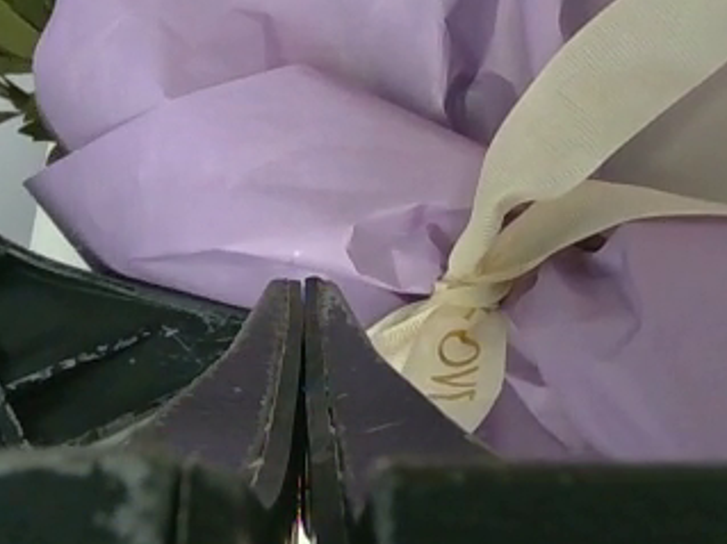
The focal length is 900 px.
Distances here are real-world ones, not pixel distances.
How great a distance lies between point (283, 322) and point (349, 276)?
9.4cm

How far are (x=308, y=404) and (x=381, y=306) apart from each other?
0.399 feet

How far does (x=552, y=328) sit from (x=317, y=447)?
11.4 centimetres

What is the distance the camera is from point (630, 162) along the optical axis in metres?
0.247

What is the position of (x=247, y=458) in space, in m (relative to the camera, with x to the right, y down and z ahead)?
(-0.010, 0.016, 0.077)

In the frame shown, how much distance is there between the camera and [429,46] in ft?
0.736

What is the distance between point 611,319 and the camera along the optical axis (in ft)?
0.592

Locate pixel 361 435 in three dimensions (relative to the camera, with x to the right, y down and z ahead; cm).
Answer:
(0.0, 1.5, 8.4)

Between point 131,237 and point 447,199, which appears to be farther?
point 131,237

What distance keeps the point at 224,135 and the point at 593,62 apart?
9.7 cm

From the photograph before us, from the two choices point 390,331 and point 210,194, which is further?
point 210,194

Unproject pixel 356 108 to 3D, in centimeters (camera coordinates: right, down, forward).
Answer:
(-0.2, -4.2, 22.3)

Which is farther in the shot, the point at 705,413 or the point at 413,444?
the point at 705,413

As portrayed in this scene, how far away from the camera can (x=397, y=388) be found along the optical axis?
0.318 feet

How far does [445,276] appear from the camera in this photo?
0.666ft

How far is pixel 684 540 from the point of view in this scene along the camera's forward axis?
0.033 m

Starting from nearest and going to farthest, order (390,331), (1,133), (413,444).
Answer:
1. (413,444)
2. (390,331)
3. (1,133)

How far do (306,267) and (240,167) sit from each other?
0.033 m

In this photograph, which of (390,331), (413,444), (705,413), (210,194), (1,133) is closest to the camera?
(413,444)

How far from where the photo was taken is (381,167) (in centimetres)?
21.5

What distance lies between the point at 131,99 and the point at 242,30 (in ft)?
0.126

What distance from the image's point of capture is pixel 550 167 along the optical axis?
0.601 feet

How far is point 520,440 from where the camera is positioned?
195 millimetres
